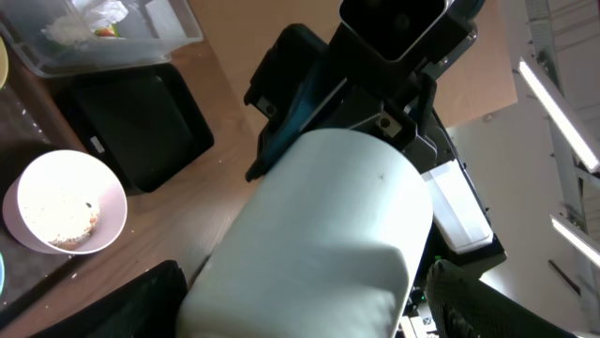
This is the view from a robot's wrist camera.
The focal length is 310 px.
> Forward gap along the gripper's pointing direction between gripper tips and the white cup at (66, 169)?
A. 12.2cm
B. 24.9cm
B. 24.9cm
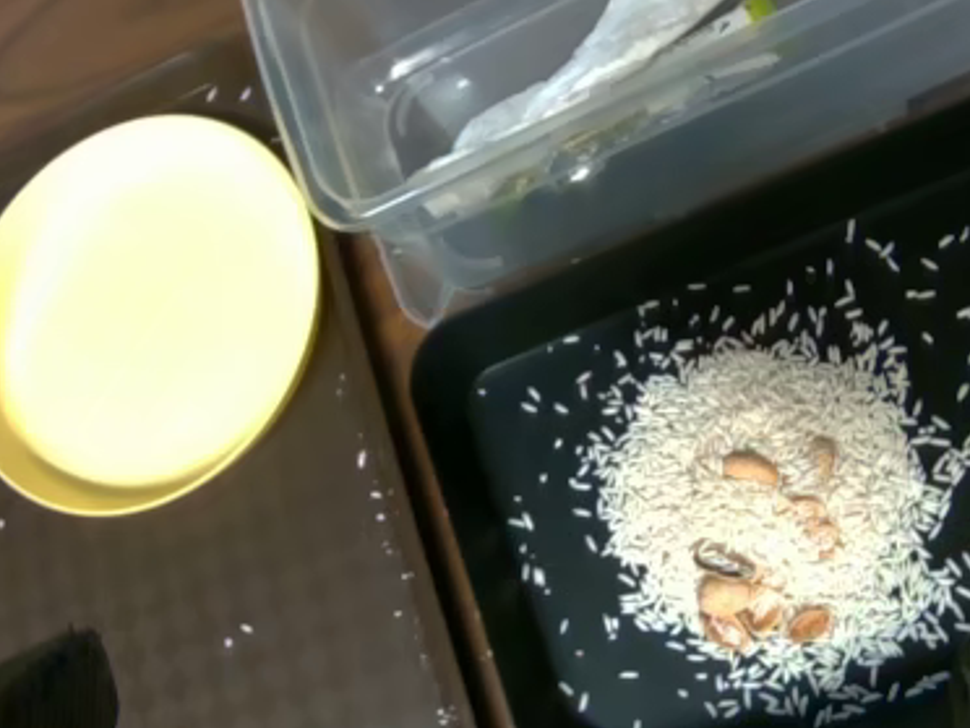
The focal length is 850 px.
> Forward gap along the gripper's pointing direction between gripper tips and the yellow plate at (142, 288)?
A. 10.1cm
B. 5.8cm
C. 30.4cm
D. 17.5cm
C. 30.4cm
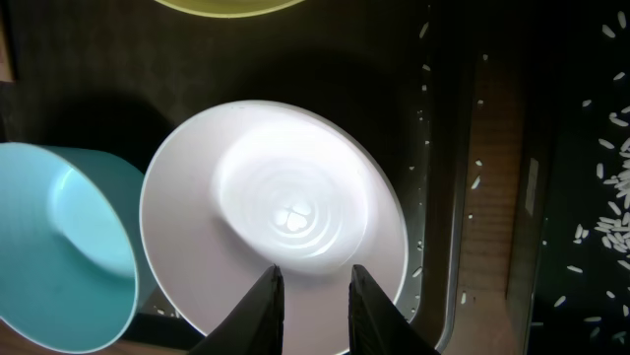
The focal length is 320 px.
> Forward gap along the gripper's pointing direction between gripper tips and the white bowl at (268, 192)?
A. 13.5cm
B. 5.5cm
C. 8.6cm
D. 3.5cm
C. 8.6cm
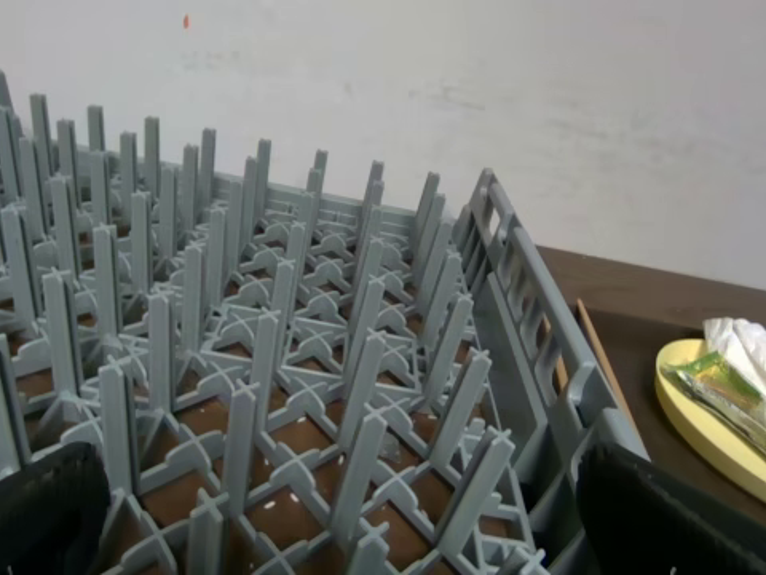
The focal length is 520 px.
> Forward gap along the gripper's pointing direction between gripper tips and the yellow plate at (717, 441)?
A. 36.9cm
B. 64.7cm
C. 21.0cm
C. 21.0cm
